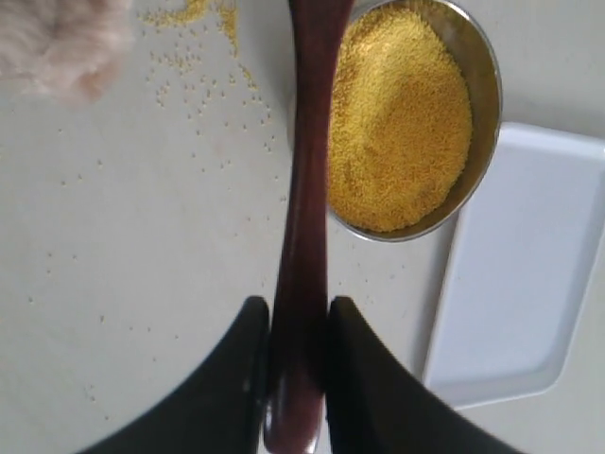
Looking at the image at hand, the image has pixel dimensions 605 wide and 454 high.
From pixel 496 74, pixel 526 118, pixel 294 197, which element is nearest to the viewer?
pixel 294 197

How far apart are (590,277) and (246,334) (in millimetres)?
502

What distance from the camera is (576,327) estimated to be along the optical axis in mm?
496

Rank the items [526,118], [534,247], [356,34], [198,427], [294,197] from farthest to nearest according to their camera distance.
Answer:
1. [534,247]
2. [526,118]
3. [356,34]
4. [294,197]
5. [198,427]

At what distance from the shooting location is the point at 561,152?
43.2cm

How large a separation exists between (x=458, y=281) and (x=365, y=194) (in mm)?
181

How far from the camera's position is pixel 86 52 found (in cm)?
12.2

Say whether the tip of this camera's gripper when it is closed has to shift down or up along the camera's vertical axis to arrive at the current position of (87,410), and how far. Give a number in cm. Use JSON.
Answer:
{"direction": "down", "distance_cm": 9.6}

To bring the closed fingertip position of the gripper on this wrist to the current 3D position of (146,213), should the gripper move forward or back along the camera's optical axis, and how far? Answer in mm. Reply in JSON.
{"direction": "forward", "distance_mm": 164}

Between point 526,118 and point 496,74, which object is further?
point 526,118

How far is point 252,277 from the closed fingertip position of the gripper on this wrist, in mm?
209

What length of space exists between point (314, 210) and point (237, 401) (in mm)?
47

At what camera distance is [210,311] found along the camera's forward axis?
318 millimetres

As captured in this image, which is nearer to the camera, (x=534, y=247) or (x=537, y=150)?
(x=537, y=150)

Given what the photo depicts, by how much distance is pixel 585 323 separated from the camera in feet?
1.704

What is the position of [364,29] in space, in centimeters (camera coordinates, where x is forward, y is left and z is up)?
(26.3, -3.6, 10.0)

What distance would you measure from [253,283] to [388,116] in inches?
5.74

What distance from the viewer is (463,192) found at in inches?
12.12

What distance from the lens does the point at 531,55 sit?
389mm

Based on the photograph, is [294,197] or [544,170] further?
[544,170]

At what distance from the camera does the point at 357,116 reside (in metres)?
0.276

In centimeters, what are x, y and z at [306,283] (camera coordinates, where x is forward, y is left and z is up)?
(10.6, -0.1, -1.7)

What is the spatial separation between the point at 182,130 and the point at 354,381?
0.230 meters

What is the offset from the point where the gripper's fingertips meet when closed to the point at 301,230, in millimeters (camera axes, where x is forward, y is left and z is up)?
(-13, -1, 27)

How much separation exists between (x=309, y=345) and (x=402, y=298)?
30.3 centimetres

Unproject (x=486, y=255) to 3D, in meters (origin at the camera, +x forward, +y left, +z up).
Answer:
(0.422, -0.167, -0.044)

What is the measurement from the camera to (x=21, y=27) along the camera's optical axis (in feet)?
0.367
